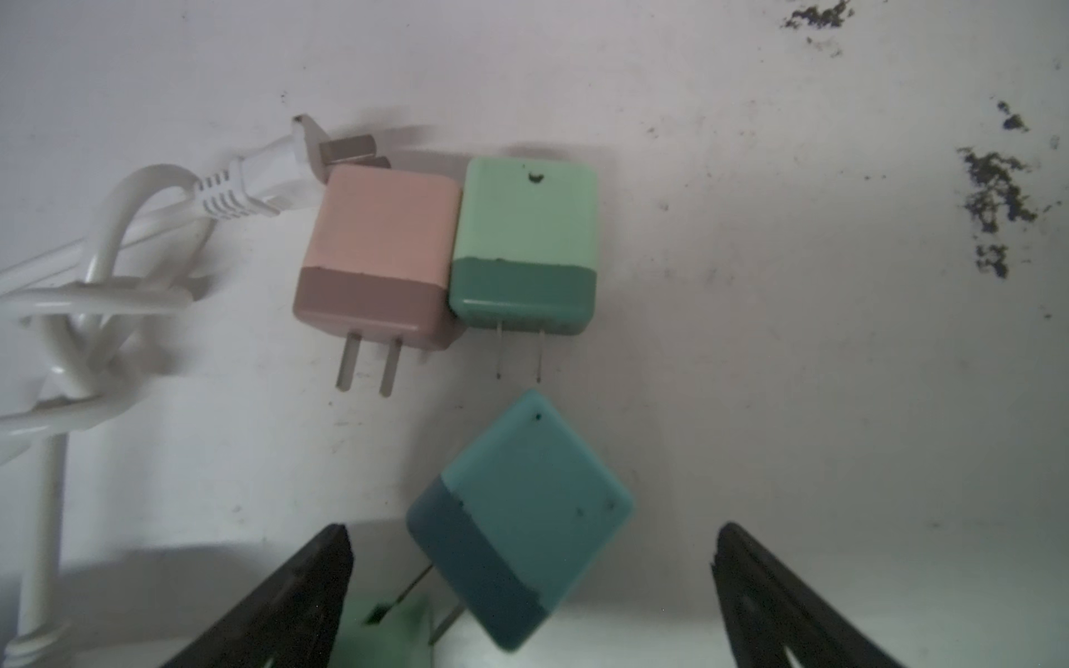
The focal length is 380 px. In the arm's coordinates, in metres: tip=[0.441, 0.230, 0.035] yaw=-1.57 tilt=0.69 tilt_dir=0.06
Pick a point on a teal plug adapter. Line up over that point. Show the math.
Teal plug adapter: pixel (538, 480)
Going straight down, the gripper lands at: (528, 542)
Offset right in the image ≈ 0.003 m
Offset up in the image ≈ 0.014 m
Image right, in the arm's axes = (cos(yaw), sin(yaw)) = (cos(-1.57), sin(-1.57)) = (0.001, -1.000)
Image up, in the arm's axes = (-sin(yaw), cos(yaw)) = (1.000, 0.001)
Move = offset right · image right + offset up · image up = 0.003 · (0.001, -1.000) + 0.014 · (1.000, 0.001) = (0.014, -0.003) m
New position = tip + move = (0.441, 0.230) + (0.014, -0.003) = (0.455, 0.227) m
Length of the move = √(0.014² + (-0.003)²) = 0.014 m
Already lined up (within 0.02 m)? 0.014 < 0.02, so yes
